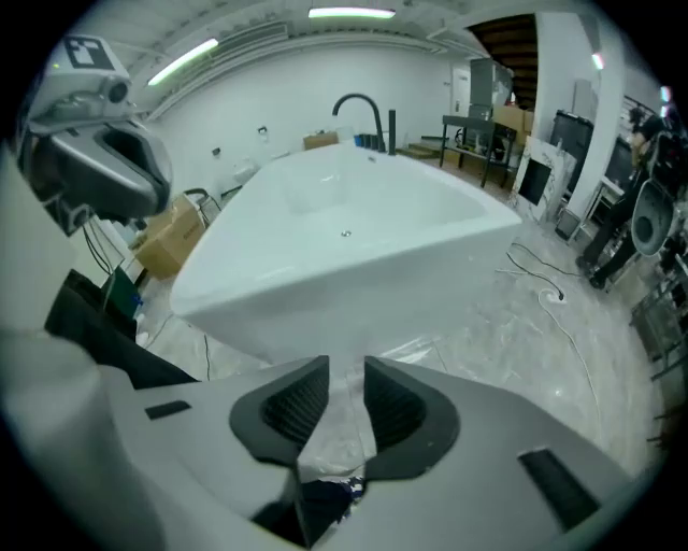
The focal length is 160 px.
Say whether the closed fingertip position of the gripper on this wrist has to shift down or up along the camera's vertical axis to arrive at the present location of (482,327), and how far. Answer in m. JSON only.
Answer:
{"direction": "down", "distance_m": 0.184}

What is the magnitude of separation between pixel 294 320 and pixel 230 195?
13.936 feet

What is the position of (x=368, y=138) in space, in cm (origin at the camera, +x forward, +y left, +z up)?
(73.8, -11.7, 77.5)

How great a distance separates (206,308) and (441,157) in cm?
329.7

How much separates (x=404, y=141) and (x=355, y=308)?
4.47m

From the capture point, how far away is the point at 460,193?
1.019 feet

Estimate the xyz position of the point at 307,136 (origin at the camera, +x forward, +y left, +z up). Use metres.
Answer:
(2.526, 0.764, 2.749)

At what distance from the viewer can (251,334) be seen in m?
0.25

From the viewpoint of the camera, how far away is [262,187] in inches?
33.16

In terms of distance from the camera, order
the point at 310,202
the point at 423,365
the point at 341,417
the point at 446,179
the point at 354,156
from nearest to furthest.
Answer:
the point at 446,179
the point at 341,417
the point at 423,365
the point at 354,156
the point at 310,202

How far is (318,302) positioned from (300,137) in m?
3.96

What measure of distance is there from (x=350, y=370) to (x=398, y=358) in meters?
0.20

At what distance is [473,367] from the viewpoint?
52.1cm

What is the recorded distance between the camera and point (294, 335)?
282 millimetres

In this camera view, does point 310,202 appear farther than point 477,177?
No

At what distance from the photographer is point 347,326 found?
1.002 ft

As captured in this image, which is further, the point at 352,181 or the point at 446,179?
the point at 352,181

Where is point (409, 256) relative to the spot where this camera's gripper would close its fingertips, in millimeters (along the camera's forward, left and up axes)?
(102, -90, 81)

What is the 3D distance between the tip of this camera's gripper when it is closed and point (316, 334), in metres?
0.20

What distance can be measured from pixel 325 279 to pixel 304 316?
0.283 feet

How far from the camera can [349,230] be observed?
1039mm

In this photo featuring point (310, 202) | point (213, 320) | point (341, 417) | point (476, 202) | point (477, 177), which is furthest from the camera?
point (477, 177)

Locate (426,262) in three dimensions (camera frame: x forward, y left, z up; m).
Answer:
(0.225, -0.117, 0.023)

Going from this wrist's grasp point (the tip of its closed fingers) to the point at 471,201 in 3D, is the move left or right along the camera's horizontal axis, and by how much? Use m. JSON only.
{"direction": "right", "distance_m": 0.281}

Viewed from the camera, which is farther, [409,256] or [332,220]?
[332,220]

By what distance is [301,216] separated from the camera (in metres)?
1.29

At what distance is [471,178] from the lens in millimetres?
1840
